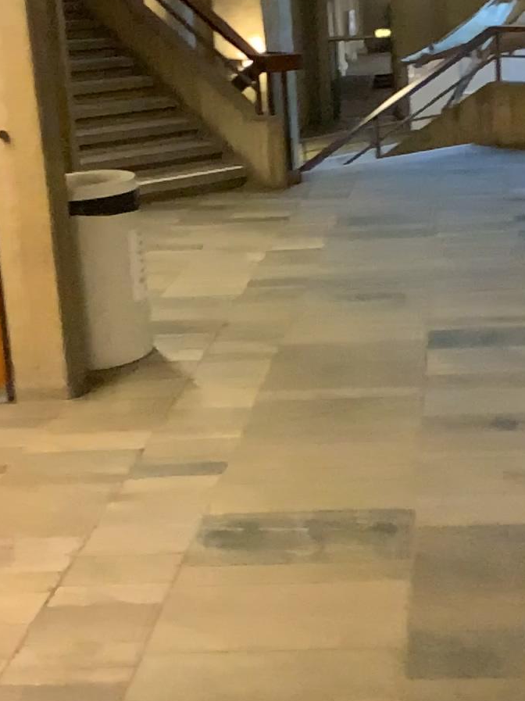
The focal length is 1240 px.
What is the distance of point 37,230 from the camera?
453 cm

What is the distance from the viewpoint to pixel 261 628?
2979 millimetres

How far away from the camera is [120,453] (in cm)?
410

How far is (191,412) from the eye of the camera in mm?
4401

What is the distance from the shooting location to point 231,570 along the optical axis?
3263 mm

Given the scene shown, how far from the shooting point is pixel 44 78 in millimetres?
4439

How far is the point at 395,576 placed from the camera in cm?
315

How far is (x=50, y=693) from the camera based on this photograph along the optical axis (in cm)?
282

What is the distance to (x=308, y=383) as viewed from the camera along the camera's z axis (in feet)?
15.0
